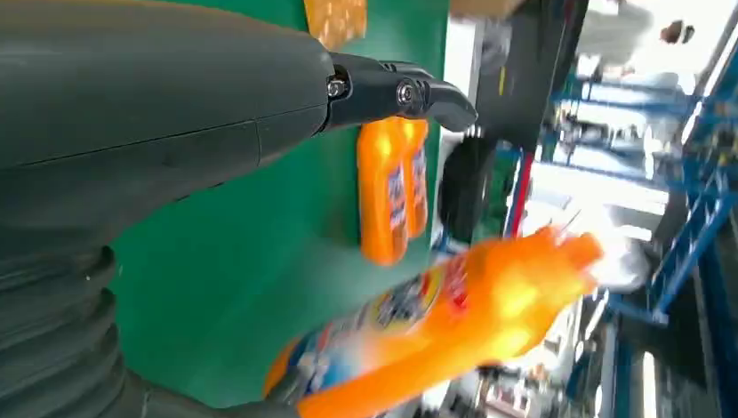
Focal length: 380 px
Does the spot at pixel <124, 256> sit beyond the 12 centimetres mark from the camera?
yes
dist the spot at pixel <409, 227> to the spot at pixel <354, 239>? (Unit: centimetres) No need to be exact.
about 10 centimetres
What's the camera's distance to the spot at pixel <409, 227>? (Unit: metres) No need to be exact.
about 0.69 metres
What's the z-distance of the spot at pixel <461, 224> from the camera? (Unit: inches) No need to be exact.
about 44 inches
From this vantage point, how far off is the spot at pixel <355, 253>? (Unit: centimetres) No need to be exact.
about 70 centimetres
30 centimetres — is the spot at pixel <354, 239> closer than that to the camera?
no
